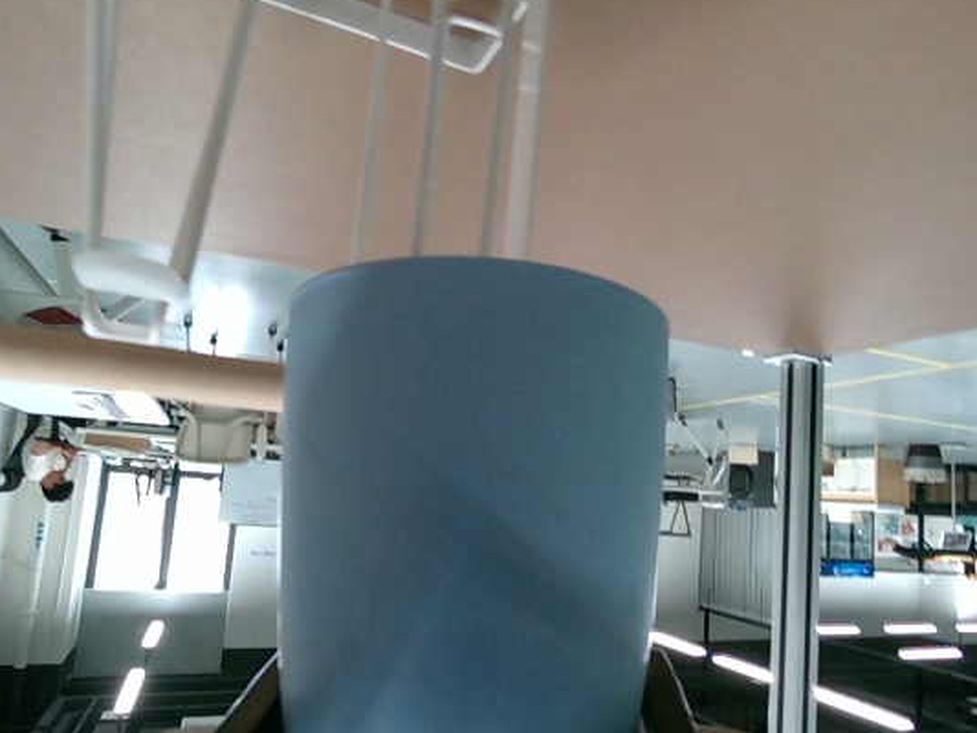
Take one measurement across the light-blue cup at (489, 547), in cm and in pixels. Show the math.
Real span ≈ 6.3 cm
Edge pixels: (283, 545), (657, 550)
Apparent span = √((657 - 283)² + (550 - 545)²) = 374 px
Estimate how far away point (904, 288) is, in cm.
57.2
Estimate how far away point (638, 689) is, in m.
0.125
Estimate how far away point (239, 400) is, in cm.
18.6
